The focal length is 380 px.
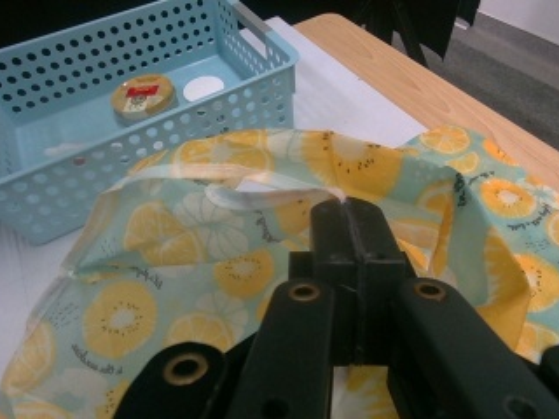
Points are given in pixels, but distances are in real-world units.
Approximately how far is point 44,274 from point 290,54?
0.28 m

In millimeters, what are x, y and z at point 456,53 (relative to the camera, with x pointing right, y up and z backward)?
(737, 650, -1516)

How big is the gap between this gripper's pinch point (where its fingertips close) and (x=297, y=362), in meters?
0.06

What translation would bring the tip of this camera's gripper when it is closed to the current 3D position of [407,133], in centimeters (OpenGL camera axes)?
(11.4, 8.4, -26.9)

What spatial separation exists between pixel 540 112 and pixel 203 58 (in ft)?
4.13

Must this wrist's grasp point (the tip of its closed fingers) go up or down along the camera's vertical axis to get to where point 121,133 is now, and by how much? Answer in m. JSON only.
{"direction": "up", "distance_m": 0.065}

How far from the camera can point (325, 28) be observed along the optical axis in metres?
0.56

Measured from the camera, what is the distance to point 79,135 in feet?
1.44

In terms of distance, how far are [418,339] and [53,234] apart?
360 millimetres

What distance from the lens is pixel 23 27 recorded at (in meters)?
0.63

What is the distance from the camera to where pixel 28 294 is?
323 millimetres

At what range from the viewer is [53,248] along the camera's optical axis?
1.141 ft

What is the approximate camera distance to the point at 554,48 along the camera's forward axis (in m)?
1.36

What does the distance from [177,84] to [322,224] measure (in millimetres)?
427

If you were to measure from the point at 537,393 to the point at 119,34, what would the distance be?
1.653ft

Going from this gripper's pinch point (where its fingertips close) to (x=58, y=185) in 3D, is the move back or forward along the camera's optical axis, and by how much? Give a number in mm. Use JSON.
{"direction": "forward", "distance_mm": 201}

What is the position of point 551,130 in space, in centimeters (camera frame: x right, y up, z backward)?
(90.7, 26.6, -119.4)

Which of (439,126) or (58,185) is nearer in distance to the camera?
(58,185)

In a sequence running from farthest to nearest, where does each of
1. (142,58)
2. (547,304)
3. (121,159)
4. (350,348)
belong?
1. (142,58)
2. (121,159)
3. (547,304)
4. (350,348)

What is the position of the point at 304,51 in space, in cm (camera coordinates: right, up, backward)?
(3.4, 20.5, -49.0)

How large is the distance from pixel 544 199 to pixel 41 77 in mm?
524

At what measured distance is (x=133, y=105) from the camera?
16.54 inches

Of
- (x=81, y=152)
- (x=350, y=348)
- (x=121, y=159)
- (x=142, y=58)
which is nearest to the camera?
(x=350, y=348)

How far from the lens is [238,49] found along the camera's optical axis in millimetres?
456

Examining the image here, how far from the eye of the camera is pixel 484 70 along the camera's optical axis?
1426mm

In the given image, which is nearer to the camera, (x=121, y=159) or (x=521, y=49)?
(x=121, y=159)

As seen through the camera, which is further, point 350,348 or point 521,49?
point 521,49
